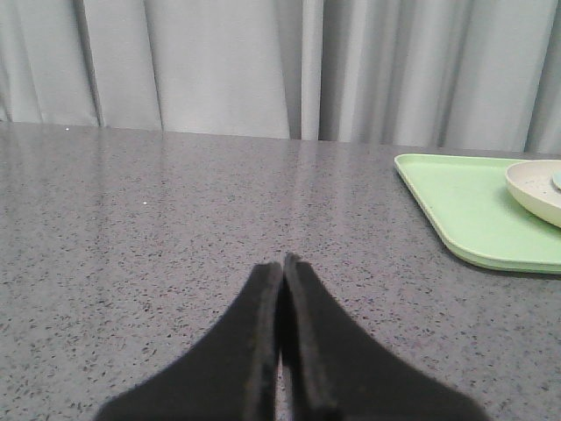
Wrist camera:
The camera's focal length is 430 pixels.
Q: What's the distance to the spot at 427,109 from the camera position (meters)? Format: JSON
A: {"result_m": 0.638}
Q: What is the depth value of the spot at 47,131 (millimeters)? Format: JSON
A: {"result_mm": 633}
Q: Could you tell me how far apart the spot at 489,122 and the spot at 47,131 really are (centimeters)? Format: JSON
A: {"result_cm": 65.2}
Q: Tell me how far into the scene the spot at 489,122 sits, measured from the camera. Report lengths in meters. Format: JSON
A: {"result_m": 0.645}
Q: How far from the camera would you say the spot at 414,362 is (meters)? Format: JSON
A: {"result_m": 0.225}
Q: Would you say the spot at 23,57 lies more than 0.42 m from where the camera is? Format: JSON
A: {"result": true}
